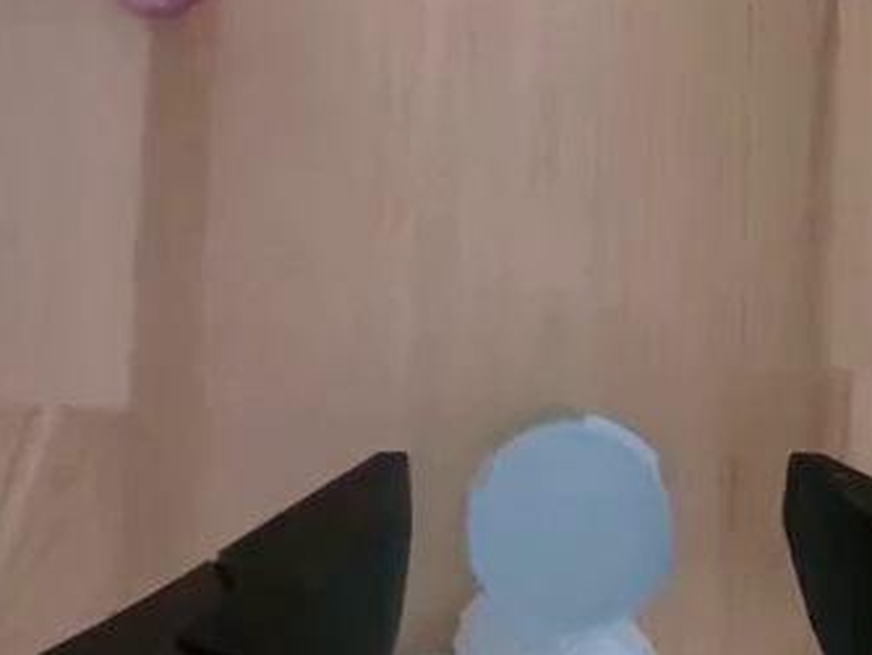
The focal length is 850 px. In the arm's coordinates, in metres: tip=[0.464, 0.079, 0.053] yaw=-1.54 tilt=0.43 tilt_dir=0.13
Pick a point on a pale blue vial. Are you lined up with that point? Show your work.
Pale blue vial: pixel (567, 520)
Spot straight below the gripper: (607, 486)
Gap right in the image ≈ -0.005 m
Gap up in the image ≈ -0.004 m
Image right, in the arm's axes = (cos(yaw), sin(yaw)) = (cos(-1.54), sin(-1.54)) = (0.031, -1.000)
Image up, in the arm's axes = (-sin(yaw), cos(yaw)) = (1.000, 0.031)
Move = gap right × image right + gap up × image up = -0.005 × (0.031, -1.000) + (-0.004) × (1.000, 0.031) = (-0.004, 0.005) m
Target = tip + move = (0.464, 0.079) + (-0.004, 0.005) = (0.460, 0.084) m
Distance to move = √((-0.004)² + 0.005²) = 0.006 m
Lined up (within 0.02 m)? 0.006 < 0.02, so yes
